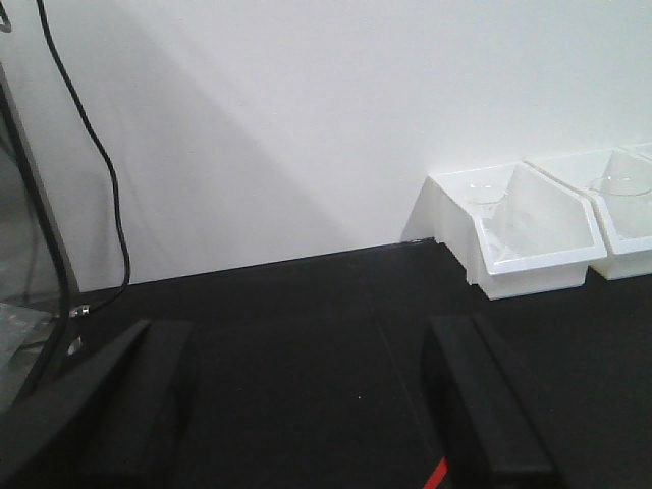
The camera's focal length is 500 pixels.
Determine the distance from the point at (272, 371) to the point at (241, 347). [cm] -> 6.5 cm
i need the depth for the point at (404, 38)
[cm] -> 72.5 cm
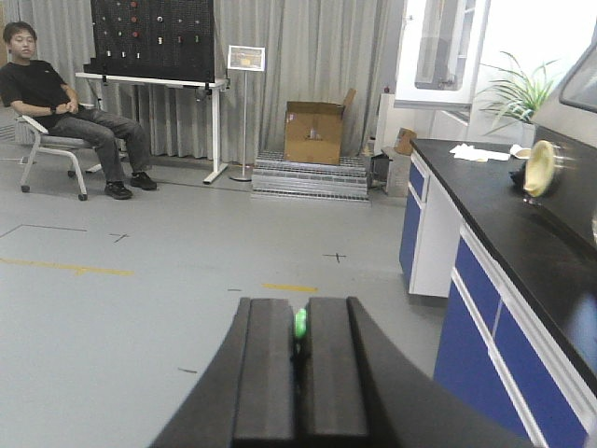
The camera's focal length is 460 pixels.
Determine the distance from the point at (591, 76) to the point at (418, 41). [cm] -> 117.0 cm
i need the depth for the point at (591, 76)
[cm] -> 115.3 cm
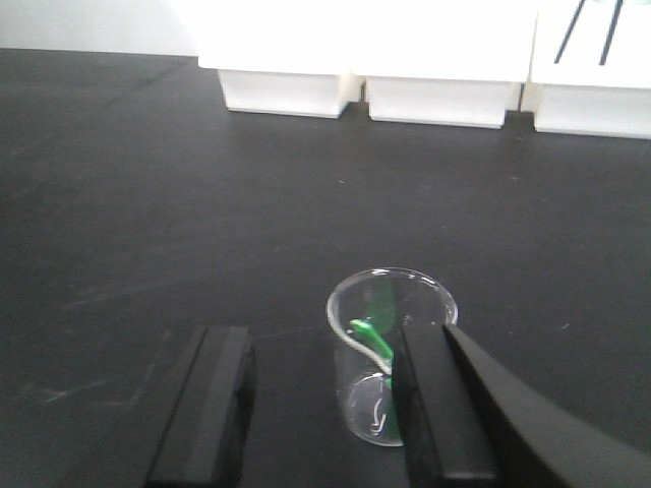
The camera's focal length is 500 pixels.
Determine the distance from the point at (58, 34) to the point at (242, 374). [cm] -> 93.5 cm
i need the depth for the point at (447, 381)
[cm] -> 9.1 cm
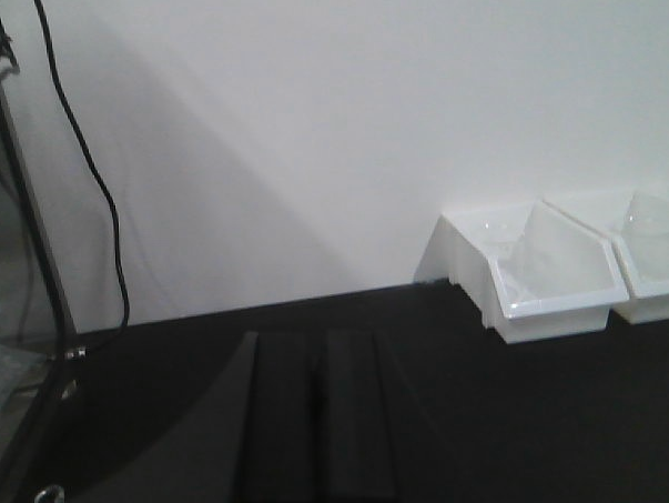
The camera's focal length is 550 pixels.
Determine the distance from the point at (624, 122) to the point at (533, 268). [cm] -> 25.6 cm
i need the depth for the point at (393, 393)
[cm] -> 9.2 cm
